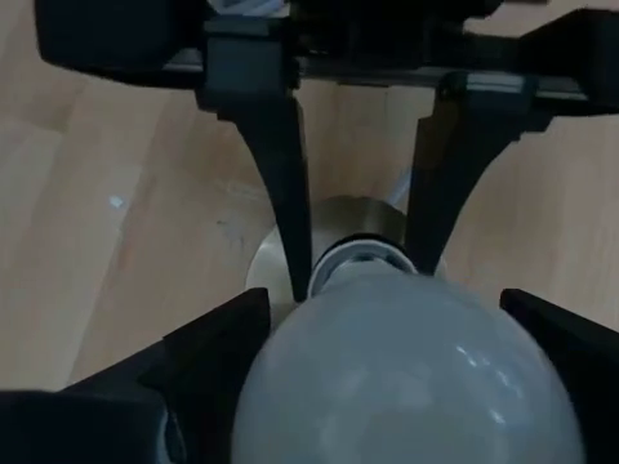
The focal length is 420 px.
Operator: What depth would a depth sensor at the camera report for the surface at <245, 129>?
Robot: around 12.7 centimeters
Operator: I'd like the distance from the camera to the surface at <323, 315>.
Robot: around 7.1 centimeters
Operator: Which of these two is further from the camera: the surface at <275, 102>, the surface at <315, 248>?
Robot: the surface at <315, 248>
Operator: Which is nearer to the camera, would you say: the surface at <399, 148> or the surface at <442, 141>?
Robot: the surface at <442, 141>
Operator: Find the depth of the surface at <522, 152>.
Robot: around 22.0 centimeters
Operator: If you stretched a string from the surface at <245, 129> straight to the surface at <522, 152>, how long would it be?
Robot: around 16.4 centimeters
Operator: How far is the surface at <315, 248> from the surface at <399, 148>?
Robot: around 6.9 centimeters
